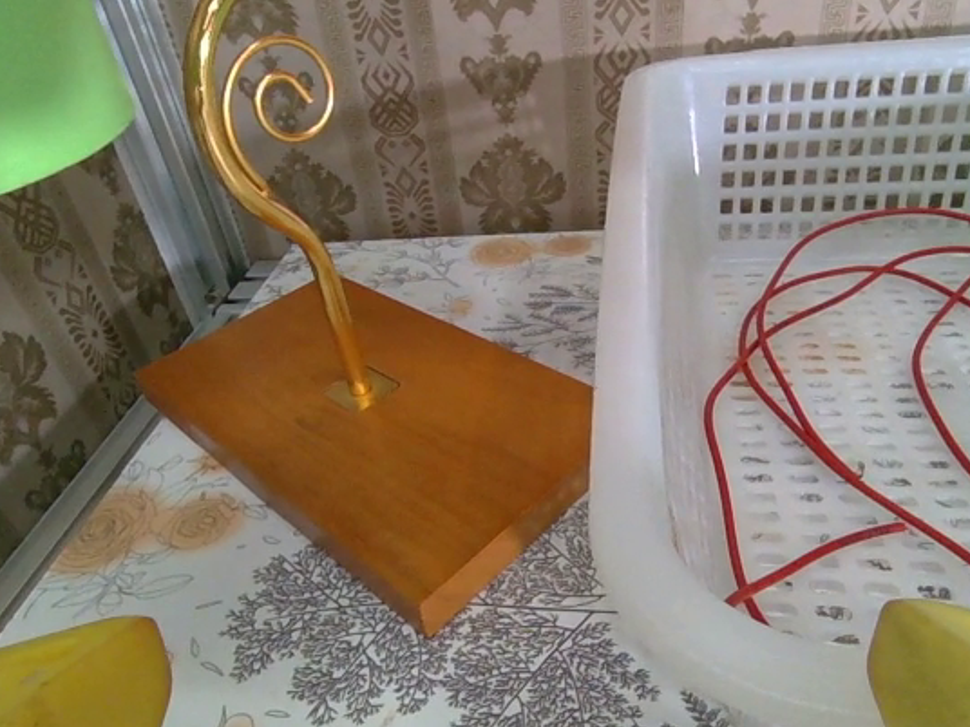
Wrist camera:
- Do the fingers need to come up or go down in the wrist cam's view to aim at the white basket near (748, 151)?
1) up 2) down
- 1)
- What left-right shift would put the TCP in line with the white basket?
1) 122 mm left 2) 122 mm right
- 2)
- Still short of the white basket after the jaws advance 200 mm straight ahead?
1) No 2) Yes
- 2)
